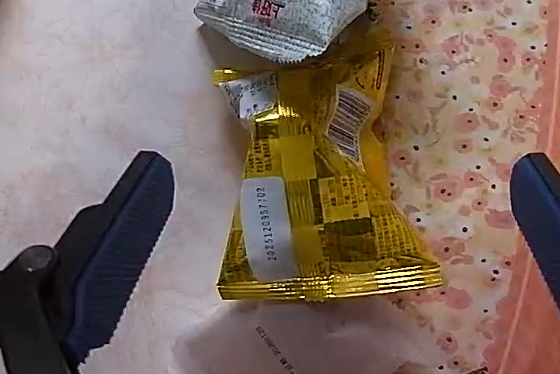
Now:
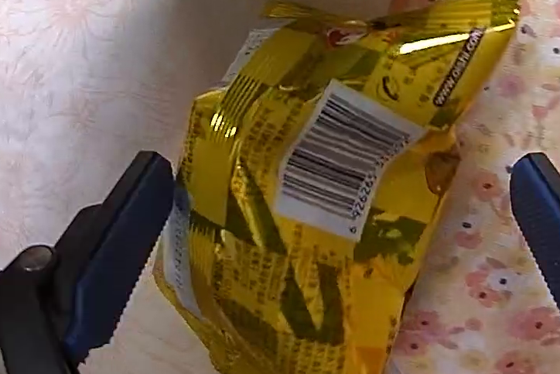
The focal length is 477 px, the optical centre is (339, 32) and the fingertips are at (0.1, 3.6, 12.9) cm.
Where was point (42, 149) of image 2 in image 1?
[78, 159]
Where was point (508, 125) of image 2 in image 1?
[413, 119]
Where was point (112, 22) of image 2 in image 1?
[137, 63]
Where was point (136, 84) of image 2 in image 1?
[161, 107]
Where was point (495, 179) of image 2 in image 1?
[407, 153]
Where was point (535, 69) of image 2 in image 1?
[430, 84]
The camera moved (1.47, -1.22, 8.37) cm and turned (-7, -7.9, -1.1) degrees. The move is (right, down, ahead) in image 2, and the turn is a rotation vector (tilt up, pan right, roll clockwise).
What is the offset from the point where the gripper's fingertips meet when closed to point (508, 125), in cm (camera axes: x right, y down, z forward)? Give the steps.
Same point in image 1: (413, 119)
Lens distortion: large, but it mostly cancels out here
Without the rotation = (413, 119) rotated by (7, 7.9, 1.1) degrees = (479, 64)
Parallax in y = 64 - 125 = -61 px
Pixels from centre = 64 - 32 = 32 px
Depth = (focal length · move down - pixels from centre · move ahead) / parallax = (477 · (-1.22) - 32 · 8.37) / (-61) = (-581.94 - 267.84) / (-61) = -849.78 / (-61) = 13.9 cm
Right of the camera ≈ 5.2 cm
Down from the camera ≈ 2.9 cm
Offset = (right, down, depth) - fingertips = (5.2, 2.9, 13.9) - (0.1, 3.6, 12.9) = (5.1, -0.7, 1.0) cm
If I closed now, would that point be between the fingertips? no
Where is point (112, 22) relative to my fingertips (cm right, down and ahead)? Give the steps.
Same point in image 1: (137, 63)
Lens distortion: large, but it mostly cancels out here
Without the rotation = (137, 63) rotated by (7, 7.9, 1.1) degrees = (211, 1)
Parallax in x = 211 - 112 = 99 px
Pixels from centre = 211 - 339 = -128 px
Depth = (focal length · move right - pixels from centre · move ahead) / parallax = (477 · 1.47 - (-128) · 8.37) / 99 = (701.19 - (-1071.36)) / 99 = 1772.55 / 99 = 17.9 cm
Right of the camera ≈ -9.3 cm
Down from the camera ≈ -0.4 cm
Offset = (right, down, depth) - fingertips = (-9.3, -0.4, 17.9) - (0.1, 3.6, 12.9) = (-9.4, -4.0, 5.0) cm
If I closed now, would that point be between the fingertips? no
